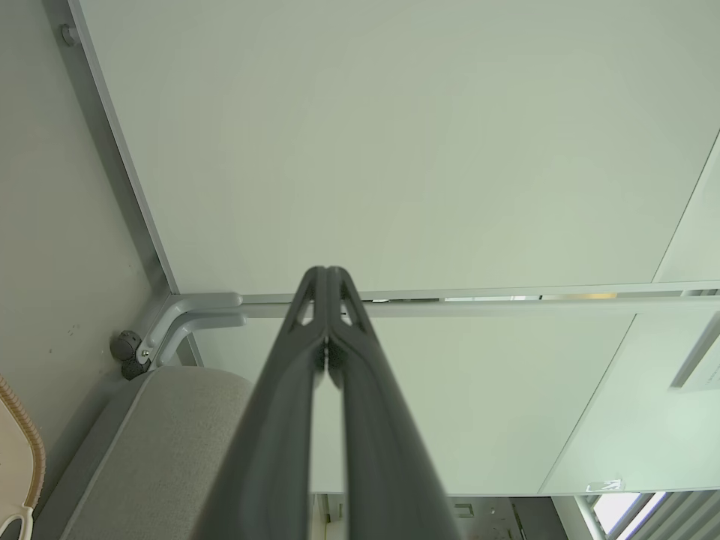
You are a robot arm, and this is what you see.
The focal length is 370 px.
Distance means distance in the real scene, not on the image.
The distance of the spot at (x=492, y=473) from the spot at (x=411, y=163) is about 119.1 cm.
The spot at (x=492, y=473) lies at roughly 137.4 cm from the camera.
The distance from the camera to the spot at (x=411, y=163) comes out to 72.9 cm.
